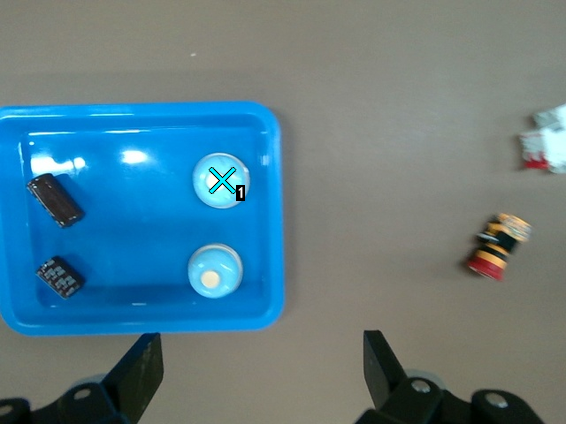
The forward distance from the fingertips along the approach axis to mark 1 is 216 mm.
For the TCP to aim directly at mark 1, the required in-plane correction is 55 mm left and 71 mm up.
